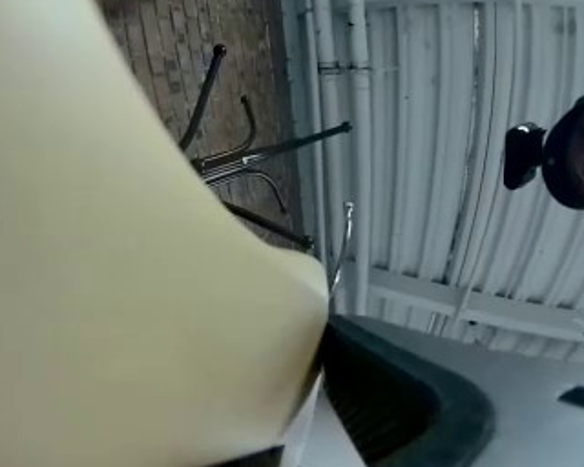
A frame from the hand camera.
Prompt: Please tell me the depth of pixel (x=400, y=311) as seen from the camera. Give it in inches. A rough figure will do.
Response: 94 inches.

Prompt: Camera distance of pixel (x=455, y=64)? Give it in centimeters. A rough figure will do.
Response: 121 centimeters.

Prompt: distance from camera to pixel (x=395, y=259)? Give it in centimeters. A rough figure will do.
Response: 213 centimeters.

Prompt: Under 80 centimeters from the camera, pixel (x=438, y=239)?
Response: No.

